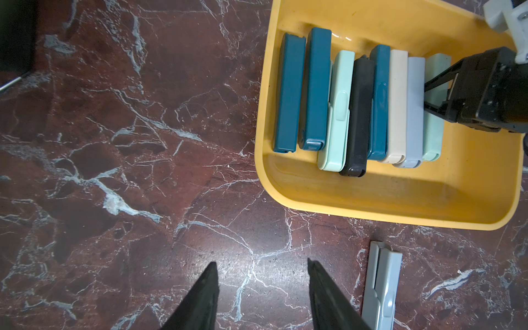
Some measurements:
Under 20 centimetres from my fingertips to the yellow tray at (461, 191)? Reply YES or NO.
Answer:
NO
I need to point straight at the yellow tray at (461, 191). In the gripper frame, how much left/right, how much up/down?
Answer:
31.1 centimetres to the right, then 7.9 centimetres down
